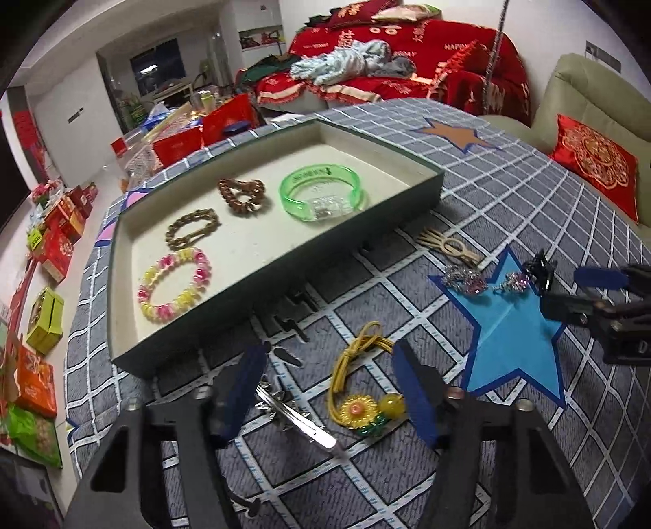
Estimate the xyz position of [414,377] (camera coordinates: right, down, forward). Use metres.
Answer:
(0.031, 0.036, 0.083)

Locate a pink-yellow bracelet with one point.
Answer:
(175, 285)

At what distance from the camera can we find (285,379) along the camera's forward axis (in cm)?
13.1

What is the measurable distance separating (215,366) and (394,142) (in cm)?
33.6

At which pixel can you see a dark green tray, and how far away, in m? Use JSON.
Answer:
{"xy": [252, 281], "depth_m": 0.138}

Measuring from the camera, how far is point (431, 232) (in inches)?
7.33

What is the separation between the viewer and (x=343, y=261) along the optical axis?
17.8cm

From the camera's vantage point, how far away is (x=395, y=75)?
112.8 centimetres

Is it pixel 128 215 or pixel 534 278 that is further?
pixel 128 215

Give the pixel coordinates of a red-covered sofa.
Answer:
(407,53)

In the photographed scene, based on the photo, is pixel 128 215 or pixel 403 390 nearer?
pixel 403 390

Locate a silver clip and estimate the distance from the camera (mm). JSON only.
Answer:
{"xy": [297, 419], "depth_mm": 110}

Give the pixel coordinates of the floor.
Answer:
(41, 285)

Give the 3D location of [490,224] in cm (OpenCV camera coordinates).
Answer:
(14.8, -5.0, 19.2)

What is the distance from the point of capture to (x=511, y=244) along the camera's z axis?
17.5 cm

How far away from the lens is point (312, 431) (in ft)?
0.341

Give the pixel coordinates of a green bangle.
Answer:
(322, 191)

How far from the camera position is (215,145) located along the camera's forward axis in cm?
36.5

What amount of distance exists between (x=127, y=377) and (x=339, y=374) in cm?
15.7

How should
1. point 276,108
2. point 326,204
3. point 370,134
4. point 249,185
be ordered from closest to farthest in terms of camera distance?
point 326,204 < point 249,185 < point 370,134 < point 276,108

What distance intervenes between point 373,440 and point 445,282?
0.110 metres

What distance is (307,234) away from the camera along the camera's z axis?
0.196 meters

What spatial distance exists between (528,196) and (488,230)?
11.4cm
